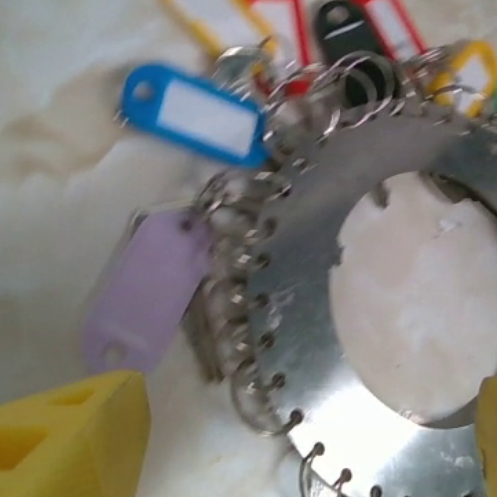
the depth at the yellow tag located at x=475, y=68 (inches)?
I'd estimate 8.9 in.

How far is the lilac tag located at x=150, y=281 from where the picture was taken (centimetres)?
Close to 15.1 cm.

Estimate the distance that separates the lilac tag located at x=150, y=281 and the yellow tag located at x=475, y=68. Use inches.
The distance is about 6.2 in.

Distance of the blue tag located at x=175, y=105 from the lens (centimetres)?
It's about 16.0 cm away.

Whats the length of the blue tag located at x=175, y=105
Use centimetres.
Best guess, 4.4 cm.

